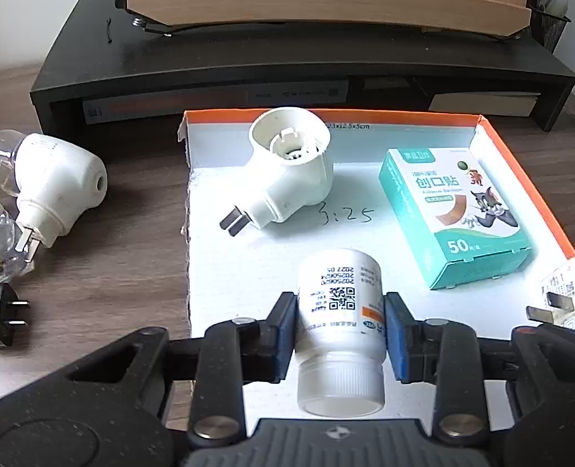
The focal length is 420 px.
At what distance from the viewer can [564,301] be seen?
0.136 meters

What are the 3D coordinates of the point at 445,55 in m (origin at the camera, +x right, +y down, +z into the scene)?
(0.126, -0.146, 0.300)

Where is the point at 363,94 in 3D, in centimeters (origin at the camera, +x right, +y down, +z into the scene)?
(7.2, -13.4, 38.2)

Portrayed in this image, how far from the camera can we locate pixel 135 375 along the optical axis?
0.079 m

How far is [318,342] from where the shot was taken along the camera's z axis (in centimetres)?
12.9

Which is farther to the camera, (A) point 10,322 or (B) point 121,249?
(B) point 121,249

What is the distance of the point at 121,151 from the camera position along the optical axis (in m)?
0.304

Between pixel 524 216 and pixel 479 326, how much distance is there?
0.281ft

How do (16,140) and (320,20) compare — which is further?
(320,20)

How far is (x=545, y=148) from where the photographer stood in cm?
36.1

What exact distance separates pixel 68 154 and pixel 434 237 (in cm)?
22.5

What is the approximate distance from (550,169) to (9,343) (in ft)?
1.492

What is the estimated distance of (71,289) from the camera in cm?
22.5

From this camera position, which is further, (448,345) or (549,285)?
(549,285)

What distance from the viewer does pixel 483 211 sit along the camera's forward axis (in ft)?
0.804

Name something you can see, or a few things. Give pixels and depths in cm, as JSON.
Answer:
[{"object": "bench", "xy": [120, 262], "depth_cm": 24.1}, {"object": "white plug-in heater", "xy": [290, 176], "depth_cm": 23.2}, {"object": "white pill bottle", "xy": [340, 318], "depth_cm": 12.9}, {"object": "tray", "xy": [527, 184], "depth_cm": 24.6}]

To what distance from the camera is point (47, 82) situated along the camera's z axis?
0.231 meters

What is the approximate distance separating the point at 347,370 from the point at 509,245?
16.3 centimetres
